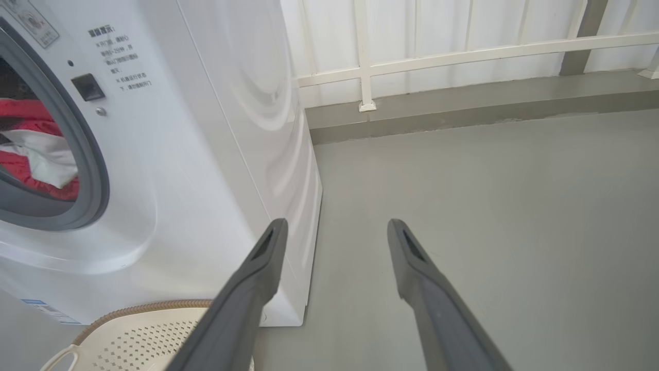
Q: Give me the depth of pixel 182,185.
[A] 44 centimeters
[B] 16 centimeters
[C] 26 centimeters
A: [C] 26 centimeters
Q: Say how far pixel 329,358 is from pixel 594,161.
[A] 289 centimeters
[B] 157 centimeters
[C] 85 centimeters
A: [C] 85 centimeters
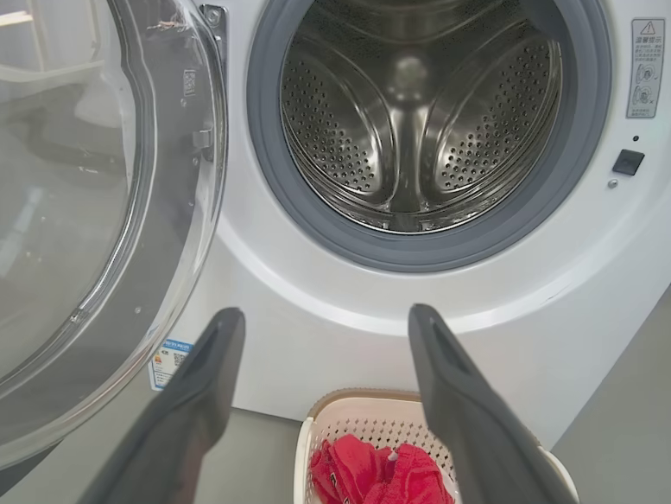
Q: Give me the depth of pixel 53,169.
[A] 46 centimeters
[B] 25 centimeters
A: [B] 25 centimeters
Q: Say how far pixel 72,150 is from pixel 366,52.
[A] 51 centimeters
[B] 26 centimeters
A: [A] 51 centimeters
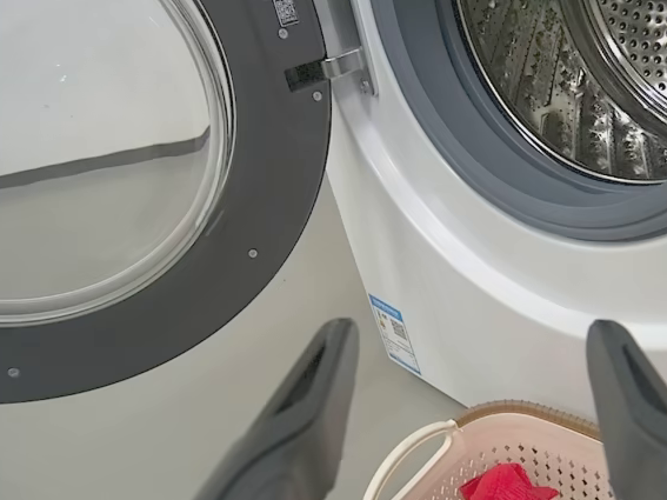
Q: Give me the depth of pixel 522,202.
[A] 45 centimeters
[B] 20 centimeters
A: [A] 45 centimeters
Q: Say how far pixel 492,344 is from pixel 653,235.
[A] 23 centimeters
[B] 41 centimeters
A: [A] 23 centimeters
